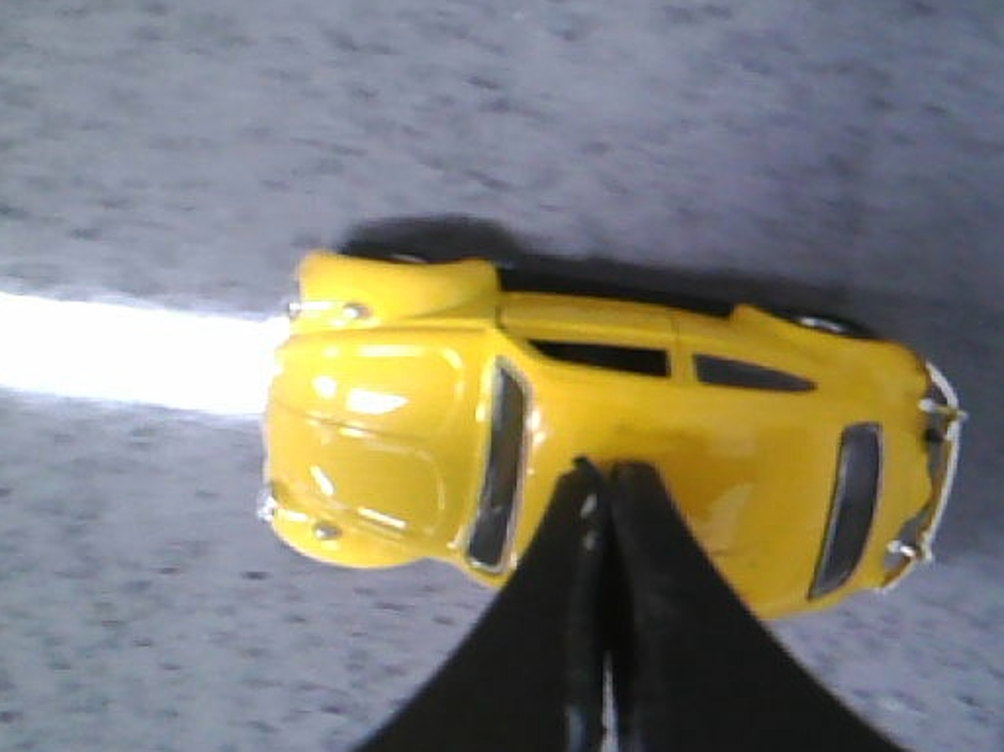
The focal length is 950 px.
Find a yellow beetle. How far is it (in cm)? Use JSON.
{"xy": [435, 394], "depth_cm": 12.6}
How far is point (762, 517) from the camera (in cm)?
12.7
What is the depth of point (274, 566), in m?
0.164
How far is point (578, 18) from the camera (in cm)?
15.5
